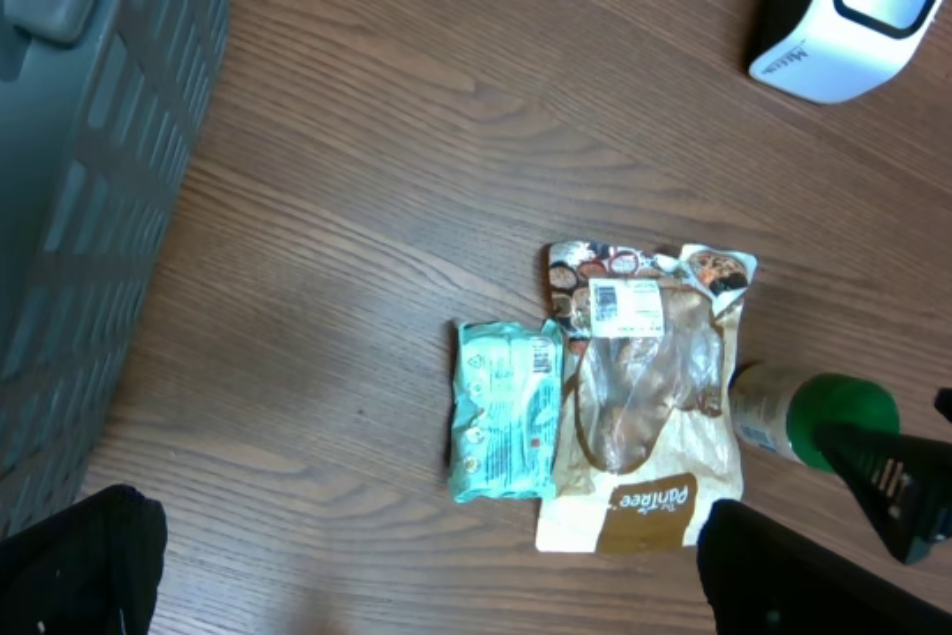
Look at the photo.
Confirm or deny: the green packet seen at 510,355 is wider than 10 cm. No.
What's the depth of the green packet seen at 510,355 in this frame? The distance from the camera to the green packet seen at 510,355 is 381 mm.
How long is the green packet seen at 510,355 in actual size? Measured along its longest side, the green packet seen at 510,355 is about 115 mm.
